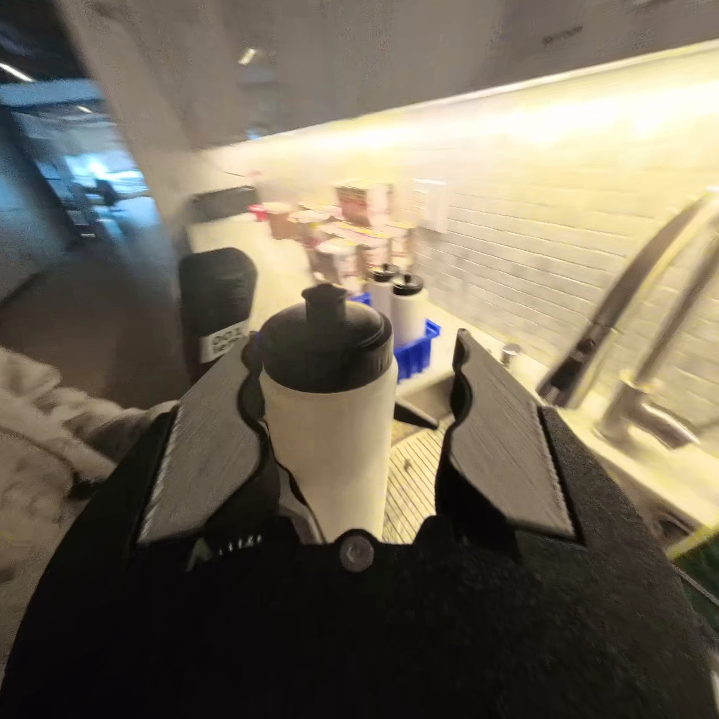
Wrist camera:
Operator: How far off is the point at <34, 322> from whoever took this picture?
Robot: The depth at the point at <34, 322> is 344.7 cm.
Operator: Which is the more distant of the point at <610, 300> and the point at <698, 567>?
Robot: Of the two, the point at <610, 300> and the point at <698, 567>, the farther is the point at <698, 567>.
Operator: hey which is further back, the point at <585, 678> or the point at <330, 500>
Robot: Of the point at <585, 678> and the point at <330, 500>, the one sitting further away is the point at <330, 500>.
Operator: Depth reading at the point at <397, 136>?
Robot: The depth at the point at <397, 136> is 79.1 cm.
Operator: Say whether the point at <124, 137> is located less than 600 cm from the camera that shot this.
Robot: yes
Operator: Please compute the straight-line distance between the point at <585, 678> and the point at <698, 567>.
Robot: The distance from the point at <585, 678> to the point at <698, 567> is 56.5 cm.
